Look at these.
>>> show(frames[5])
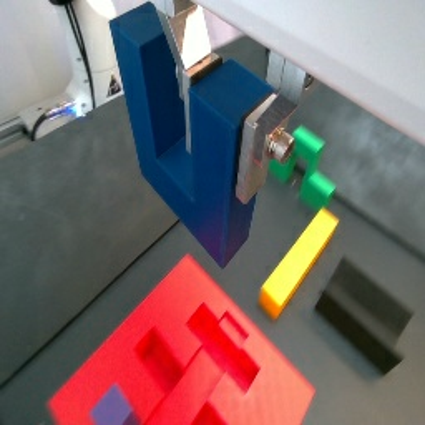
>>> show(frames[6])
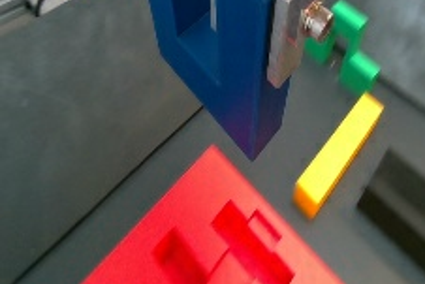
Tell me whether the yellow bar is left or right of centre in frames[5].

right

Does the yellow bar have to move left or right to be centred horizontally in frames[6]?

left

